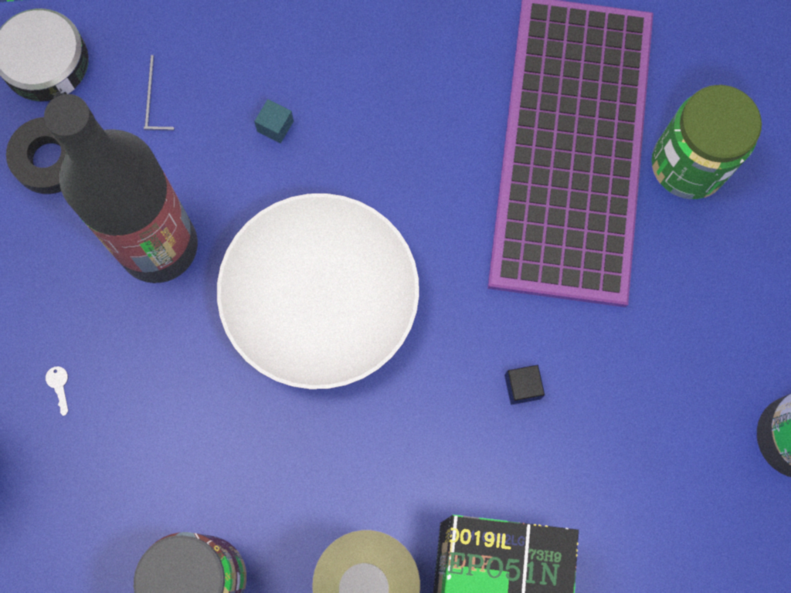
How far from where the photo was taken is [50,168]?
1003 mm

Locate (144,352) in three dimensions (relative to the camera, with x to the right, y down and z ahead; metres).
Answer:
(-0.231, 0.051, 0.982)

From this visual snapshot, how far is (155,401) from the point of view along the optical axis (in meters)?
0.971

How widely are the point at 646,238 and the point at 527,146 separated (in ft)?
0.469

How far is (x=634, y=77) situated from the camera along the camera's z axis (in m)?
1.037

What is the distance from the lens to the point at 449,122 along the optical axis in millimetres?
1041

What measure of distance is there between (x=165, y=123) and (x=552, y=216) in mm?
383

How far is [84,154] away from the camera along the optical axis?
0.745 metres

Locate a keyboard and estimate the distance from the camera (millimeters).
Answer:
(572, 153), 1020 millimeters

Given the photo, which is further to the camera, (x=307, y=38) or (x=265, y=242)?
(x=307, y=38)

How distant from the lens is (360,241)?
0.991 meters

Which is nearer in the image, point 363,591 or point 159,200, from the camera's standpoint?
point 363,591

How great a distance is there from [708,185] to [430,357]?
0.987 ft

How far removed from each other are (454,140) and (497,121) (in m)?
0.046

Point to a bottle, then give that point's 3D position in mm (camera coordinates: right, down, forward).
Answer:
[121, 194], at (-205, -77, 800)

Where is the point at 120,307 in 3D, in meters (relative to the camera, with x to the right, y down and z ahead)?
(-0.256, 0.010, 0.992)

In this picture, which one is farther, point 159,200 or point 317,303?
point 317,303

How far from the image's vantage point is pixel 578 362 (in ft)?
3.233

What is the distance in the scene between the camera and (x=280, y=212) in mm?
972
